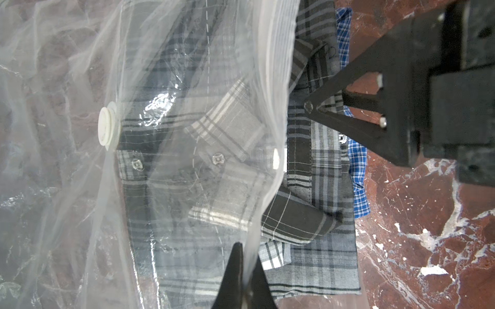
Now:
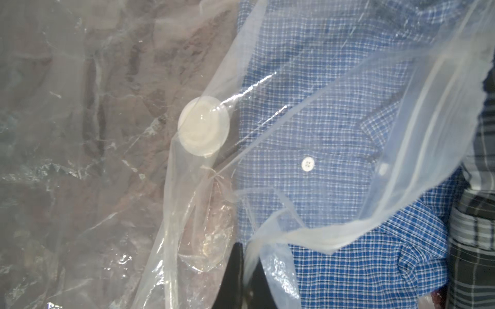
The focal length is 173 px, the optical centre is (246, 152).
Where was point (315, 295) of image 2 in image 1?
hidden
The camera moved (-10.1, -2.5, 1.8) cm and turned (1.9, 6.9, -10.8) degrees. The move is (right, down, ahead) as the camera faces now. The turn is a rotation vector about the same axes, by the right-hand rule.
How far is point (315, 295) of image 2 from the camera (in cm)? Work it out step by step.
Match in image 1: hidden, so can't triangulate
Estimated depth ≈ 17.3 cm
